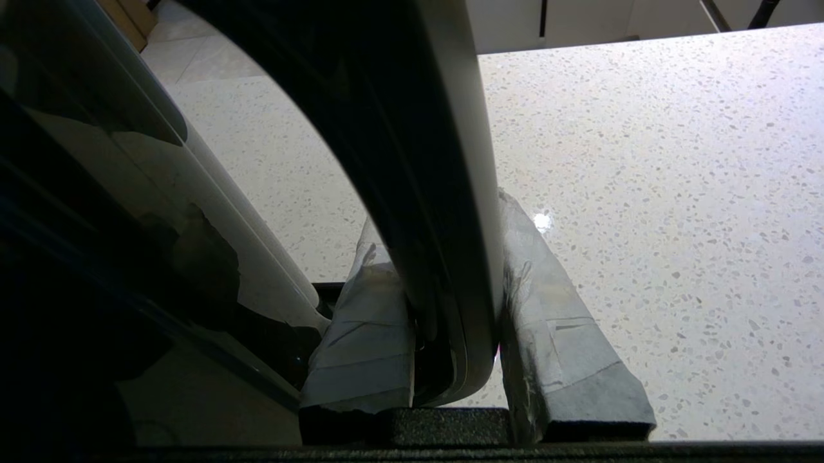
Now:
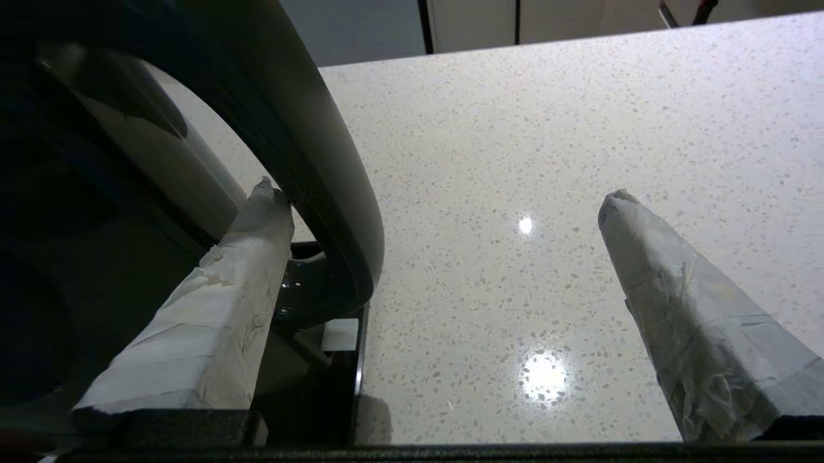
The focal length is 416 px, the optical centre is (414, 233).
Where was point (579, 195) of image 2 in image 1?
[682, 235]
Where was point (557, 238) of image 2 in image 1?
[662, 290]
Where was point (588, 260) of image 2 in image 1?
[705, 321]
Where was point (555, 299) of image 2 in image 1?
[667, 372]
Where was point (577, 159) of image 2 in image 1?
[675, 188]
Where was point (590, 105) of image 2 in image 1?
[683, 120]
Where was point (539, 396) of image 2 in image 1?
out of view
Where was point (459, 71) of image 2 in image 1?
[520, 75]
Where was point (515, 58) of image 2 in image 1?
[585, 61]
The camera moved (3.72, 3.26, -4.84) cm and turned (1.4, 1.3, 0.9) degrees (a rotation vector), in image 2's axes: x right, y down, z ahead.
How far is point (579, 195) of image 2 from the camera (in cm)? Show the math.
Same point in image 1: (682, 235)
Lens distortion: small
With the camera's turn undone = (682, 235) rotated by (-1.4, -1.3, -0.9) degrees = (669, 241)
Parallax in x = 669 - 579 = 90 px
Pixels from centre = 669 - 414 = 255 px
Depth = (focal length * move right - pixels from centre * move ahead) / parallax = (416 * 3.72 - 255 * (-4.84)) / 90 = (1547.52 - (-1234.2)) / 90 = 2781.72 / 90 = 30.9 cm
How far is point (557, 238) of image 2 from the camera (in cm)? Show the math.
Same point in image 1: (662, 290)
Lens distortion: small
With the camera's turn undone = (662, 290) rotated by (-1.4, -1.3, -0.9) degrees = (651, 296)
Parallax in x = 651 - 557 = 94 px
Pixels from centre = 651 - 414 = 237 px
Depth = (focal length * move right - pixels from centre * move ahead) / parallax = (416 * 3.72 - 237 * (-4.84)) / 94 = (1547.52 - (-1147.08)) / 94 = 2694.6 / 94 = 28.7 cm
